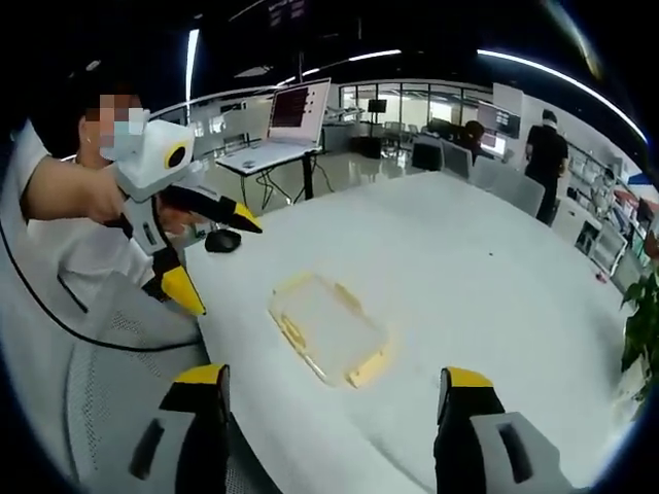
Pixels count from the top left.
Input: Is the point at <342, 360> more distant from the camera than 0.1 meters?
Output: Yes.
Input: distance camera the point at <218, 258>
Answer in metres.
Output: 0.428
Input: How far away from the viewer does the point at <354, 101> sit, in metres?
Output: 5.040
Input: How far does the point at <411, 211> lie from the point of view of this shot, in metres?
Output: 0.585
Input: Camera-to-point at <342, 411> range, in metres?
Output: 0.204
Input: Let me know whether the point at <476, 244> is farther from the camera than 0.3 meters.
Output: Yes.
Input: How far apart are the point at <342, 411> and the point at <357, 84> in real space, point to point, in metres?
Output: 7.318
